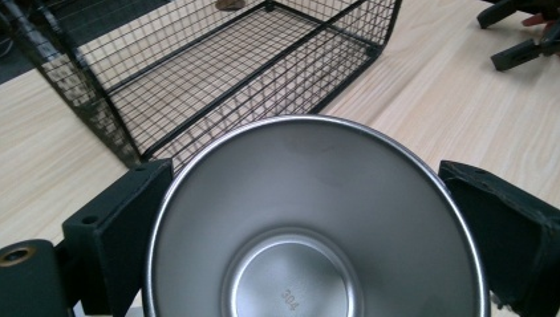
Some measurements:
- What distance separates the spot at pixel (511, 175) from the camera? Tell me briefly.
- Estimated at 0.263 metres.
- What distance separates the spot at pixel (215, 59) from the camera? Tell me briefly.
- Estimated at 0.372 metres.
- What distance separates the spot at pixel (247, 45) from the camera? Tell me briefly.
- Estimated at 0.389 metres.
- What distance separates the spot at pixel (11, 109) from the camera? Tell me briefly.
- Estimated at 0.325 metres.
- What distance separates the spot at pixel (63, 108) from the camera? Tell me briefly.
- Estimated at 0.326 metres.
